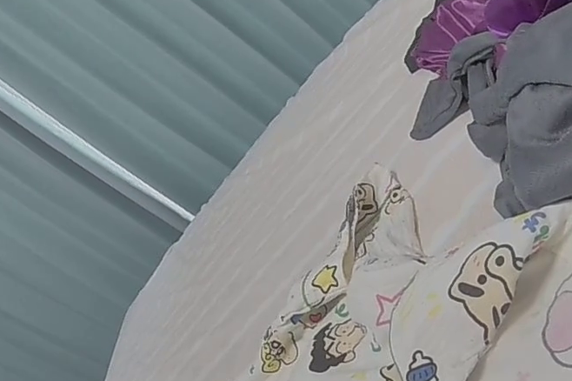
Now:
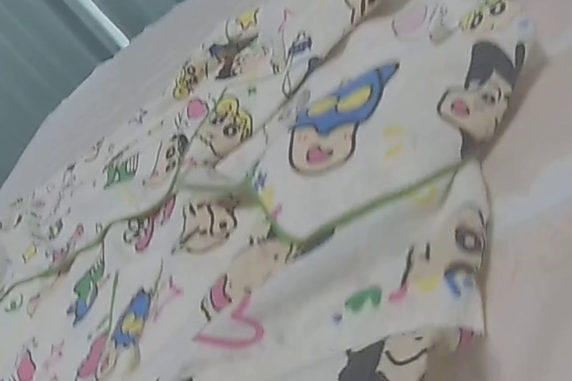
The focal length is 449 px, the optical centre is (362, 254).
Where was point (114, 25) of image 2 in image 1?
[170, 201]
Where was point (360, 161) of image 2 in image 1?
out of view
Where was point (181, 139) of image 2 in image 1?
out of view
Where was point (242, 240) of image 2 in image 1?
out of view
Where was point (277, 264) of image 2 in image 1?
out of view
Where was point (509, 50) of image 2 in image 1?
out of view
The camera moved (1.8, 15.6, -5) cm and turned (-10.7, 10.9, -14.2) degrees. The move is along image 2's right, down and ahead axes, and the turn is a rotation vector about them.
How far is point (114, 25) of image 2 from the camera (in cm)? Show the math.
In image 1: (170, 201)
Lens distortion: too large to triangulate
Depth by eye ≈ 137.1 cm
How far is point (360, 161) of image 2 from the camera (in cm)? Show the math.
In image 1: out of view, so can't triangulate
Depth by eye ≈ 15.7 cm
